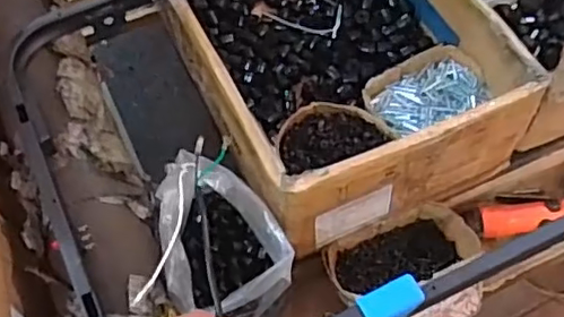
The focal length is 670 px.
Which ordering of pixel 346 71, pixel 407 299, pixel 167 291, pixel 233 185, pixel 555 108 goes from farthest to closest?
pixel 346 71 → pixel 555 108 → pixel 233 185 → pixel 167 291 → pixel 407 299

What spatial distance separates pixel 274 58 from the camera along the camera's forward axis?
3.312ft

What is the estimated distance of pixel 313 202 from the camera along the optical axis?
72.5cm

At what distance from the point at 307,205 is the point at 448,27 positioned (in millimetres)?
378

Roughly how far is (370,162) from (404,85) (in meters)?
0.23

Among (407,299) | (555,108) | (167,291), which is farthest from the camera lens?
(555,108)

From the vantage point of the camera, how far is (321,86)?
967 mm

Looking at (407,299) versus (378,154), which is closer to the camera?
(407,299)

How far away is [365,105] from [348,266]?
0.702ft

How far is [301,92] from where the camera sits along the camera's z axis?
976 mm

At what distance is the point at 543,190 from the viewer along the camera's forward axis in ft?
3.10

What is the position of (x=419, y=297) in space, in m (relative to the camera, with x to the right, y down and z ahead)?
(0.116, 0.117, 0.560)

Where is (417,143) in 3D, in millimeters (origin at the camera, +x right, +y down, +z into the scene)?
(147, -16, 728)

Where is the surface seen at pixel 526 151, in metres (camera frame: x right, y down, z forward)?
(0.342, -0.010, 0.941)

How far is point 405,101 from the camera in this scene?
2.941ft

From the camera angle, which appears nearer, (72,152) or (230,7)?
(72,152)

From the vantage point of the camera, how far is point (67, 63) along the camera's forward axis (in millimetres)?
778

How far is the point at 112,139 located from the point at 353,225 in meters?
0.30

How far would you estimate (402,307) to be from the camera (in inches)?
21.97

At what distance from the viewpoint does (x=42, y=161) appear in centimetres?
68.3

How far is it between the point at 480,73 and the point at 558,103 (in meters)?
0.12

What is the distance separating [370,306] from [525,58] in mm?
403

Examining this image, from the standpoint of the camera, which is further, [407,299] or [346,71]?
[346,71]
